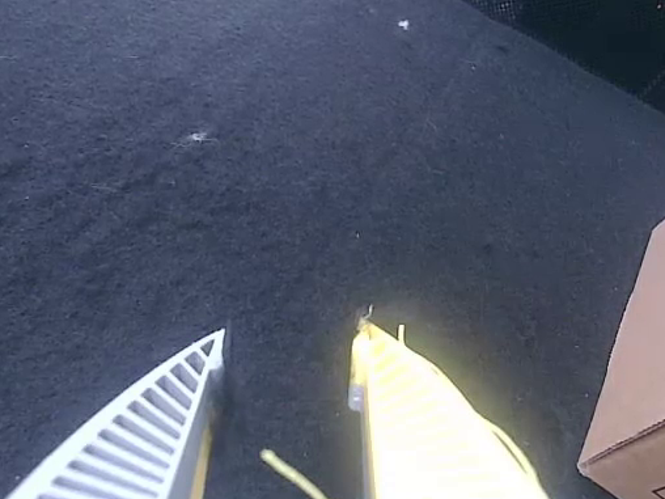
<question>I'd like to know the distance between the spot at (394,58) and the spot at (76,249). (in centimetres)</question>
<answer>21.5cm</answer>
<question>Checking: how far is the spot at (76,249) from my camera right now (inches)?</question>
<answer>8.4in</answer>
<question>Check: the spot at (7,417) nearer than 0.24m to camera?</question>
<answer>yes</answer>
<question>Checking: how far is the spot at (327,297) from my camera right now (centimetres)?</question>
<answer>23.5cm</answer>
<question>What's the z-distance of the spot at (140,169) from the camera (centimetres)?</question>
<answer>24.4cm</answer>
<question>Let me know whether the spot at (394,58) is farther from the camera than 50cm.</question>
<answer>no</answer>
